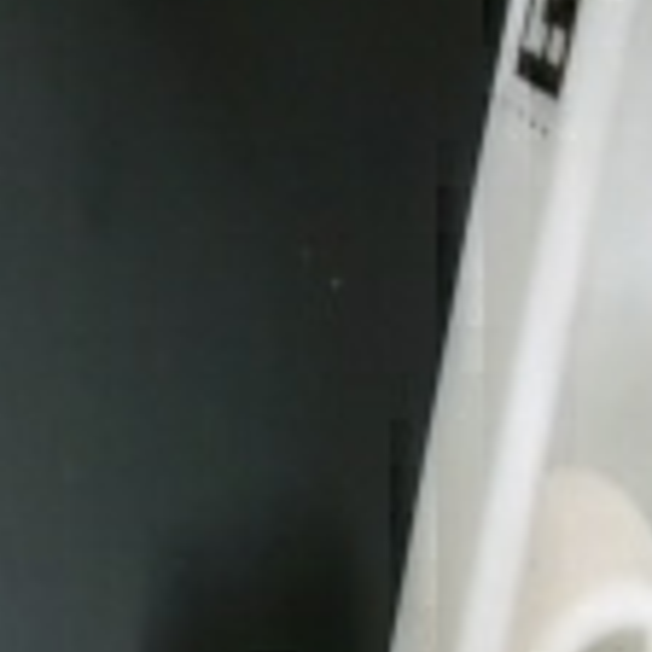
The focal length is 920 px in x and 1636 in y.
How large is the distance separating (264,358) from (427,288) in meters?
0.027

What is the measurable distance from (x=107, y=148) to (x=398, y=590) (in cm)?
6.3

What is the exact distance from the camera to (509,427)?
4.77 inches

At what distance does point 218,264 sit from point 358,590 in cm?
3.9

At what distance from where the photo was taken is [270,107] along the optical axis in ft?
0.469

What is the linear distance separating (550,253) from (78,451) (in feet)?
0.251

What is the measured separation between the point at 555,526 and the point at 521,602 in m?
0.011

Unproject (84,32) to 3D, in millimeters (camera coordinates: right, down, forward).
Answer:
(-37, -25, 139)

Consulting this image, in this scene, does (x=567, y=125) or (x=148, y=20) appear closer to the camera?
(x=567, y=125)

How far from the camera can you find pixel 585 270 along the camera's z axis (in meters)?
0.149

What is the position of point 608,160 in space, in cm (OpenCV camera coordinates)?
(4.4, -1.4, 14.7)

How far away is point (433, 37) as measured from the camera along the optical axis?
0.471 feet

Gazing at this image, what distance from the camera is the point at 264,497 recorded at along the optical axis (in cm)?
15.2

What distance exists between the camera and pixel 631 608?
0.128 meters

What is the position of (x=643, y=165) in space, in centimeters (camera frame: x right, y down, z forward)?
(4.9, -1.4, 14.8)

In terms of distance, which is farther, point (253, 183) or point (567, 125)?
point (253, 183)

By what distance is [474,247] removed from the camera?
144 mm

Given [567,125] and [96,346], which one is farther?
[96,346]

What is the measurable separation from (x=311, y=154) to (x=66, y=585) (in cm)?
5.7

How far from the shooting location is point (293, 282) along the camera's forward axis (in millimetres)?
147

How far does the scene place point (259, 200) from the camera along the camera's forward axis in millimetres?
145
